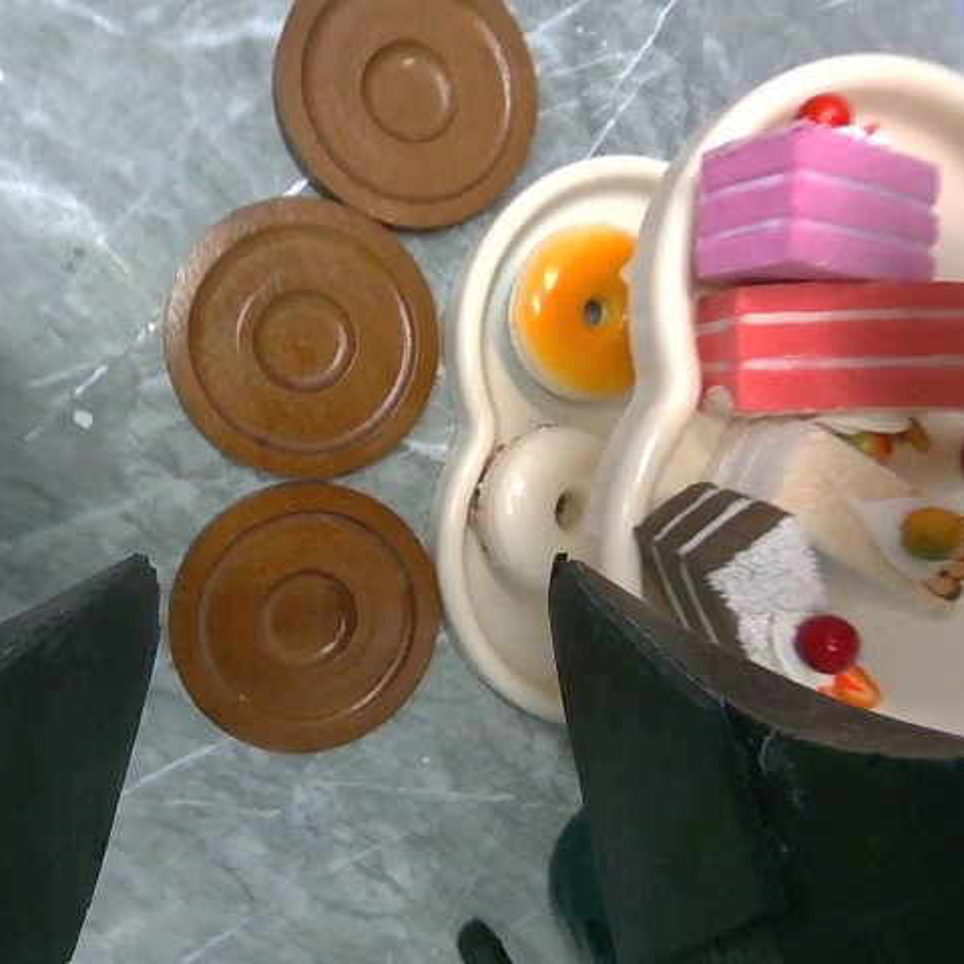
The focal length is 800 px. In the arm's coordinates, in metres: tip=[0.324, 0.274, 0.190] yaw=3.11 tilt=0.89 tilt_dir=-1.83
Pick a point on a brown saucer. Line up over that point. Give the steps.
Brown saucer: pixel (306, 611)
Going straight down, the gripper lands at: (261, 517)
Error right in the picture ≈ 0.018 m
Error up in the picture ≈ -0.039 m
Picture right, in the arm's axes = (cos(yaw), sin(yaw)) = (cos(3.11), sin(3.11)) = (-1.000, 0.032)
Picture up, in the arm's axes = (-sin(yaw), cos(yaw)) = (-0.032, -1.000)
Move = error right · picture right + error up · picture up = 0.018 · (-1.000, 0.032) + (-0.039) · (-0.032, -1.000) = (-0.017, 0.040) m
New position = tip + move = (0.324, 0.274) + (-0.017, 0.040) = (0.307, 0.314) m
Length of the move = √((-0.017)² + 0.040²) = 0.043 m
Lined up already (within 0.02 m)? 0.043 ≥ 0.02, so no
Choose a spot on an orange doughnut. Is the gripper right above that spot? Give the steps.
Orange doughnut: pixel (569, 312)
Going straight down, the gripper lands at: (261, 517)
Error right in the picture ≈ 0.119 m
Error up in the picture ≈ 0.080 m
Picture right, in the arm's axes = (cos(yaw), sin(yaw)) = (cos(3.11), sin(3.11)) = (-1.000, 0.032)
Picture up, in the arm's axes = (-sin(yaw), cos(yaw)) = (-0.032, -1.000)
Move = error right · picture right + error up · picture up = 0.119 · (-1.000, 0.032) + 0.080 · (-0.032, -1.000) = (-0.122, -0.076) m
New position = tip + move = (0.324, 0.274) + (-0.122, -0.076) = (0.202, 0.198) m
Length of the move = √((-0.122)² + (-0.076)²) = 0.144 m
Lined up (within 0.02 m)? 0.144 ≥ 0.02, so no
